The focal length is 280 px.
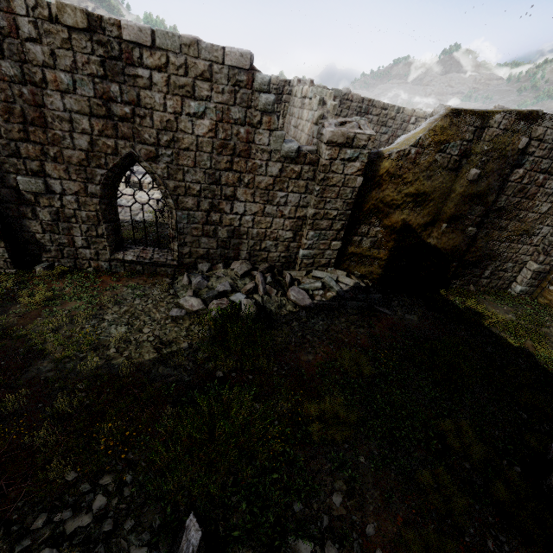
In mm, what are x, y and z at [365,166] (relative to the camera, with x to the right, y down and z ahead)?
(2572, -3169, 7953)

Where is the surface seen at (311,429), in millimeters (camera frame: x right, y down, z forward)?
(644, 2805, 5086)

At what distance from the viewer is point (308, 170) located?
8.12m

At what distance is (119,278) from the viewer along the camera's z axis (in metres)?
8.84

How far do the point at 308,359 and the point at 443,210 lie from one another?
695 centimetres

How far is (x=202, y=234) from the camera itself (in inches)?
348

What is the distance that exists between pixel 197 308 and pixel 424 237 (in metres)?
8.17

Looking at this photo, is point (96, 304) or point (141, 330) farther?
point (96, 304)

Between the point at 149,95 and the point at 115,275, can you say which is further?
the point at 115,275

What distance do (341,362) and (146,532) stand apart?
15.4 ft

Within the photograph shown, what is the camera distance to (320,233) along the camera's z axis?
9.05 metres

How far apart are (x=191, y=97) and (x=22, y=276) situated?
718 cm

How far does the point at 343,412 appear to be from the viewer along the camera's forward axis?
213 inches

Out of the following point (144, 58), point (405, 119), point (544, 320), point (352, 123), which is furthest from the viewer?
point (405, 119)

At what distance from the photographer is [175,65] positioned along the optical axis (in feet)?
21.4

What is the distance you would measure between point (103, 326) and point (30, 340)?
4.58 feet

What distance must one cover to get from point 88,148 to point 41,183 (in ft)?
5.43

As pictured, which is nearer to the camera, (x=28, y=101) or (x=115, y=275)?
(x=28, y=101)

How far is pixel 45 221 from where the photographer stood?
26.2 ft

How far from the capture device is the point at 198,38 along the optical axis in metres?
6.45

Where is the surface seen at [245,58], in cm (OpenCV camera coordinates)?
(-72, -516, 654)

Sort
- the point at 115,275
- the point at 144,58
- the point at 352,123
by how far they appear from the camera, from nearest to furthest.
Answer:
the point at 144,58 → the point at 352,123 → the point at 115,275

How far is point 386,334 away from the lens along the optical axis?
815cm
